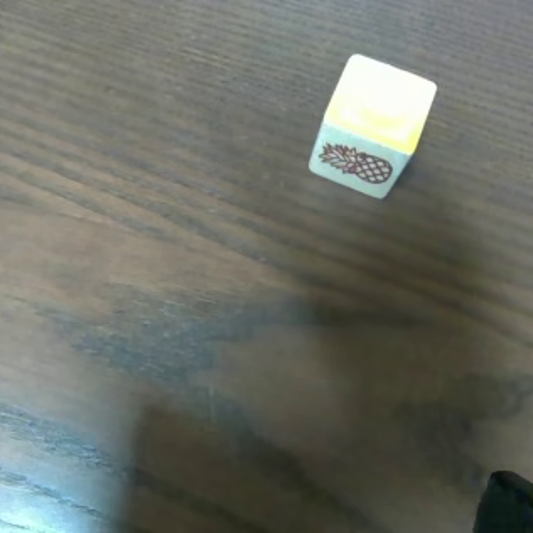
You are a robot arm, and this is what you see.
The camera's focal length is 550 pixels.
[request] Determine the physical width of the plain pale cube at (380, 102). Tell me briefly.
[reply] 1.2 inches or so.
